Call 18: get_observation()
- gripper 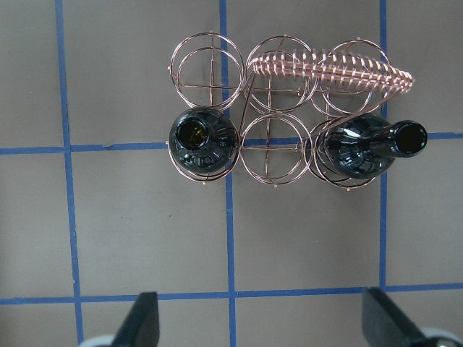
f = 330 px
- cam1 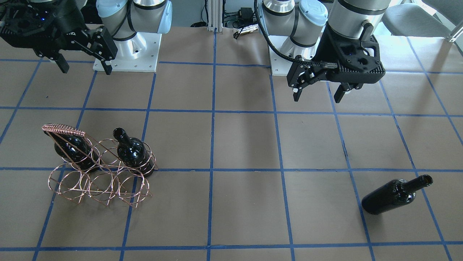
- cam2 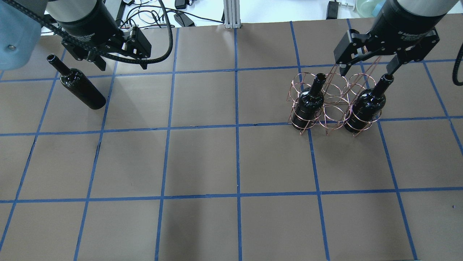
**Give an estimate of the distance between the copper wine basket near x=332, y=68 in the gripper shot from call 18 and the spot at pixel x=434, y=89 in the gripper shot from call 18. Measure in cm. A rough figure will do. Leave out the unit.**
41

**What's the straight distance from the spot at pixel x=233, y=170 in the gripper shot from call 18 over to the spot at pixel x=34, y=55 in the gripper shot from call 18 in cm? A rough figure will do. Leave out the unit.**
34

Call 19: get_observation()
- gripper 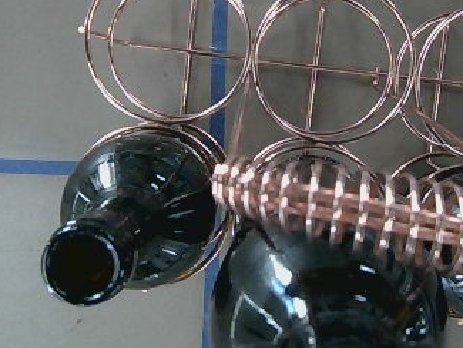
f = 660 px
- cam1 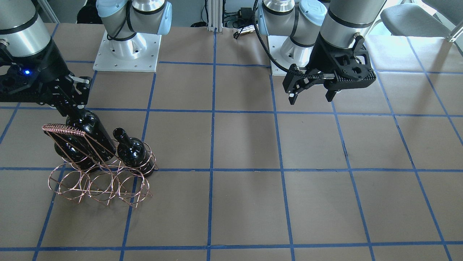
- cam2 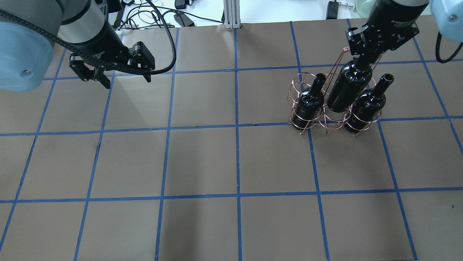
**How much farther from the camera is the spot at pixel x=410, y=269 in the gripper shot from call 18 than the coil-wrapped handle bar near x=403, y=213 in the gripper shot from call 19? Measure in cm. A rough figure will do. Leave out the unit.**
39

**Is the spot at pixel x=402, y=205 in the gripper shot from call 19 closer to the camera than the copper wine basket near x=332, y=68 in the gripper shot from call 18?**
yes

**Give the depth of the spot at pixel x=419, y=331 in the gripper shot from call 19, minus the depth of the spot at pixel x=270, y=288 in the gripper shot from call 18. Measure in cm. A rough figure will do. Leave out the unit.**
-35

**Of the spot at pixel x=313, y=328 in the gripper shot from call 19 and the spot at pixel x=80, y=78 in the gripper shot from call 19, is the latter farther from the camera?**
yes

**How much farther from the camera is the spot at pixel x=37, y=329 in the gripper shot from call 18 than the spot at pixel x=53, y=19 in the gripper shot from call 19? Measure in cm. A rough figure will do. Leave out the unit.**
8

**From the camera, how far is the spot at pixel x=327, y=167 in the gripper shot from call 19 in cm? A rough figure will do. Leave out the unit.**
15

